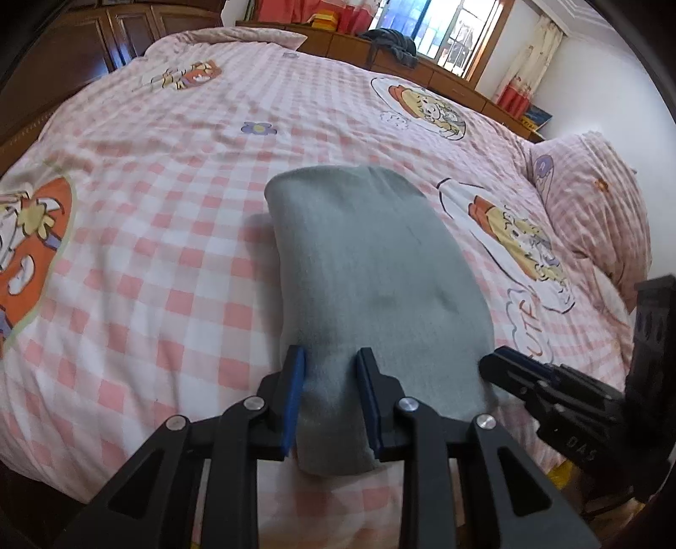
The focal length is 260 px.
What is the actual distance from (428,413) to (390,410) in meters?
0.01

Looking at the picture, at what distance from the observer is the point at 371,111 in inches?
20.46

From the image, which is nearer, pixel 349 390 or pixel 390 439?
pixel 390 439

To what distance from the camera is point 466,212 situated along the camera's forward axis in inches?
13.01

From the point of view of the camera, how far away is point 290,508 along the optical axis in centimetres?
9.4

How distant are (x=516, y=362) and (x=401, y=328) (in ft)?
0.28

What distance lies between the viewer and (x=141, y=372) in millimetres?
105

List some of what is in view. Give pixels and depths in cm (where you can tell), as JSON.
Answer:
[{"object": "low wooden cabinet", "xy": [422, 72]}, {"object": "pink checked pillow", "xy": [591, 202]}, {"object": "grey pants", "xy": [371, 295], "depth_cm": 13.6}, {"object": "pink checked bedspread", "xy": [169, 236], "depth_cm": 16.0}]

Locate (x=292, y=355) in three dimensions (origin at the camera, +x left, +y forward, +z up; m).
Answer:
(0.014, 0.104, -0.028)

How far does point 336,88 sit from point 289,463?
76.4 cm

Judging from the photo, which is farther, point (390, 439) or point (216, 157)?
point (216, 157)

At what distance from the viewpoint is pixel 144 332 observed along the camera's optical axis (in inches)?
4.60

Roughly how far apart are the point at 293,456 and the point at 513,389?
0.13 meters

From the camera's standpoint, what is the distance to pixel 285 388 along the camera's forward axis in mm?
83

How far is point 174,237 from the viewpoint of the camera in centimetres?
16.1

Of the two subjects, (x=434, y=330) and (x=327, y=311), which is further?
(x=434, y=330)

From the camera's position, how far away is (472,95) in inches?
62.22

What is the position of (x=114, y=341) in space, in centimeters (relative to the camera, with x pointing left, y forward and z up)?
(12.0, 10.7, -3.0)
